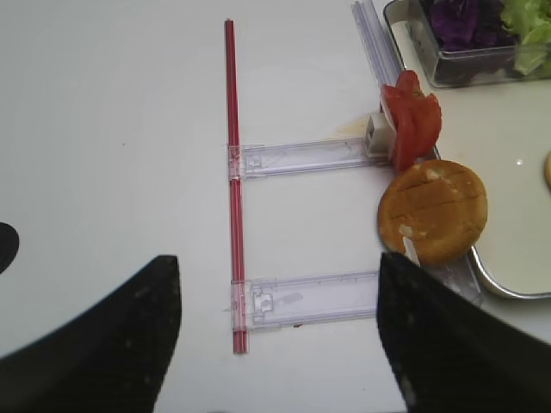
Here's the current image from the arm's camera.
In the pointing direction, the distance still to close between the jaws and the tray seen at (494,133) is 29.9 centimetres.
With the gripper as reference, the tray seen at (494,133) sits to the right.
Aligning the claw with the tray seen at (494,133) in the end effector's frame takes 21.4 centimetres right and 3.3 centimetres down.
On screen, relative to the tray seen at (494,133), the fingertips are lower.
